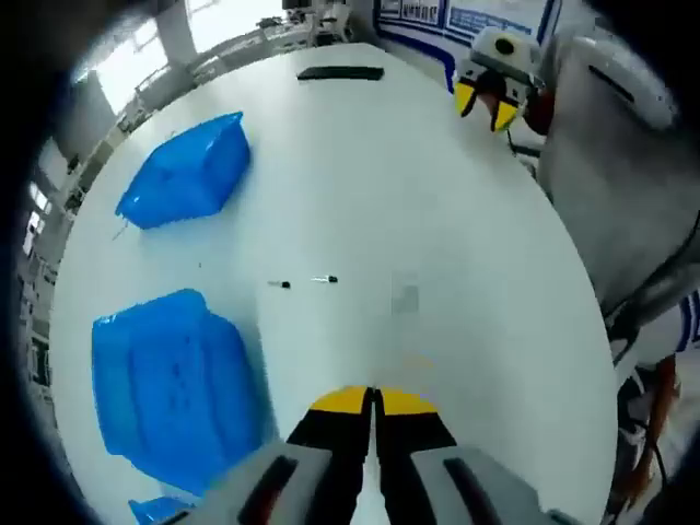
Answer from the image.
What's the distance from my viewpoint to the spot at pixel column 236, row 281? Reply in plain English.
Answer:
The distance from the camera to the spot at pixel column 236, row 281 is 16.4 cm.
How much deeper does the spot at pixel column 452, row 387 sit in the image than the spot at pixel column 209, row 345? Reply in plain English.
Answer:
The depth of the spot at pixel column 452, row 387 exceeds that of the spot at pixel column 209, row 345 by 3.5 cm.
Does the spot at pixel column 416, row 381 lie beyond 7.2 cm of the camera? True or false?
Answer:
True.
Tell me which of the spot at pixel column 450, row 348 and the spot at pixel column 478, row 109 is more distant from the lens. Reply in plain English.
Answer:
Between the spot at pixel column 450, row 348 and the spot at pixel column 478, row 109, the object deeper in the scene is the spot at pixel column 478, row 109.
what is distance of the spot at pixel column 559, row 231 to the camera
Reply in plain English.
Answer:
The spot at pixel column 559, row 231 appears at a camera distance of 19.0 cm.
